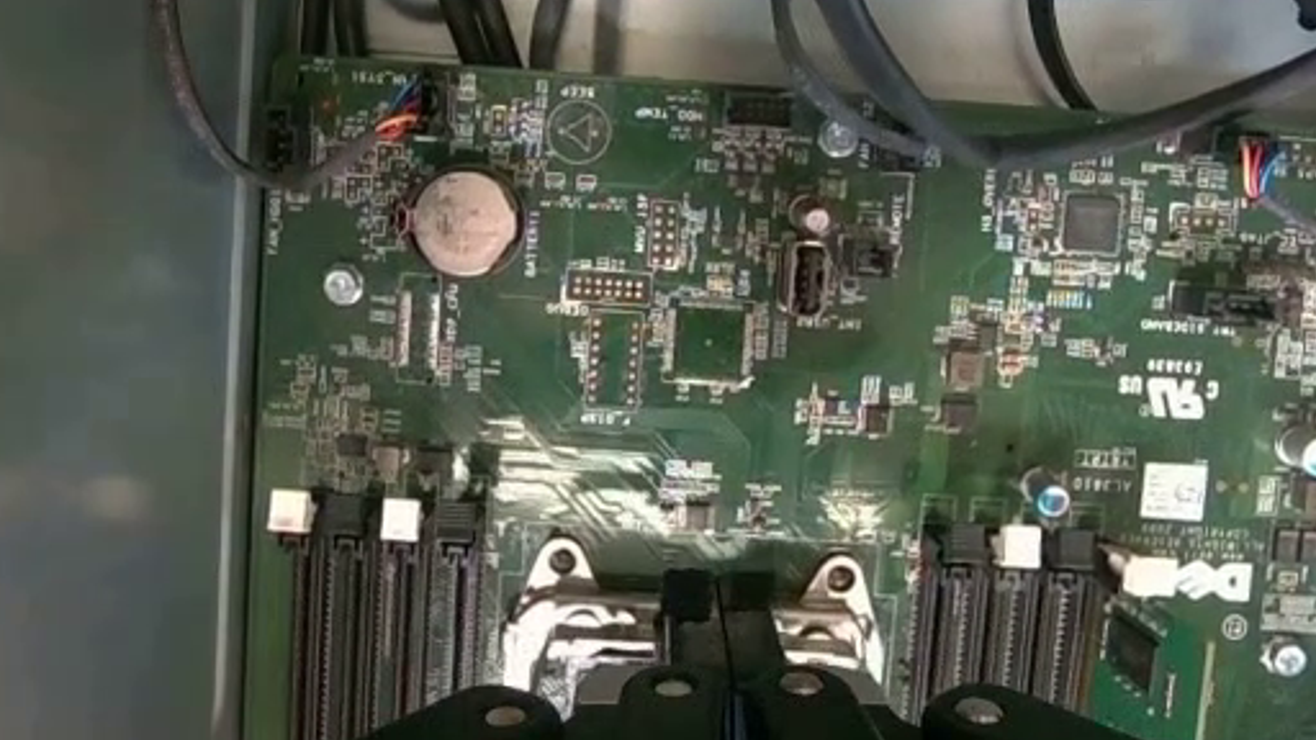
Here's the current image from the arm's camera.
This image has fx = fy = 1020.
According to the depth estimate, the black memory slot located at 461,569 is 0.20 metres from the camera.
